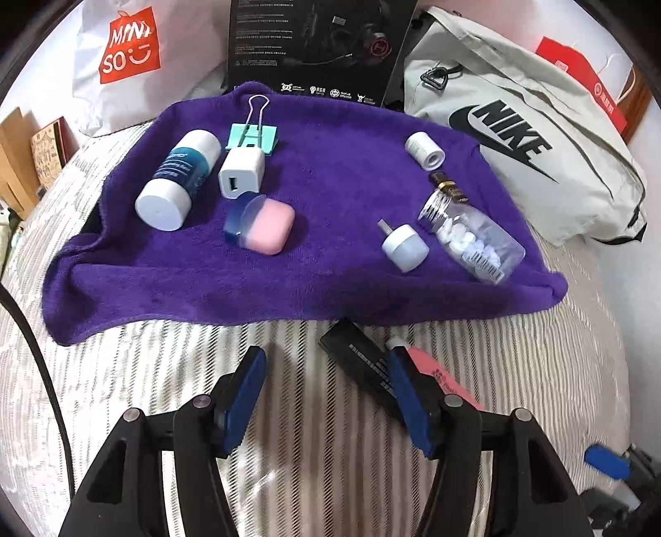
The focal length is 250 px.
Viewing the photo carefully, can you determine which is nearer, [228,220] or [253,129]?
[228,220]

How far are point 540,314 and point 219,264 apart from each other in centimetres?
26.0

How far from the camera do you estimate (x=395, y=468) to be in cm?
10.6

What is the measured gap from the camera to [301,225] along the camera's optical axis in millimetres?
161

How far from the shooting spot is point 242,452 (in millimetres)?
100

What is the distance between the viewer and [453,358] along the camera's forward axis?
14.0 centimetres

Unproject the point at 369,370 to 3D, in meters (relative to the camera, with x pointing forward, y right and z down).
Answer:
(0.120, 0.021, 0.041)

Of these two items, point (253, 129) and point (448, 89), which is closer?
point (253, 129)

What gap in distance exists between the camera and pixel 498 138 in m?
0.200

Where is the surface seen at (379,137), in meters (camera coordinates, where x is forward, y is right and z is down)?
(0.226, 0.054, -0.154)

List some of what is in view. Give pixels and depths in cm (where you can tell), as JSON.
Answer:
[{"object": "purple towel", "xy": [331, 269]}, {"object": "blue label", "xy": [180, 179], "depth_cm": 12.7}, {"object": "striped bed quilt", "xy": [145, 372], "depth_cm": 10.7}, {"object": "blue translucent lid", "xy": [241, 217], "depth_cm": 13.3}]

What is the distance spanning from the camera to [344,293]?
0.111m

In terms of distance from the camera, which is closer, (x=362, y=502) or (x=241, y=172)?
(x=362, y=502)

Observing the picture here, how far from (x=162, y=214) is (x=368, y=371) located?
0.493 feet

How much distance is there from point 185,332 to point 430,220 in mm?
170

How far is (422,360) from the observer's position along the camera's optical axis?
4.97 inches

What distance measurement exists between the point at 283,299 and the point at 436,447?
3.37 inches

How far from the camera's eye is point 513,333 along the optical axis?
15.6cm
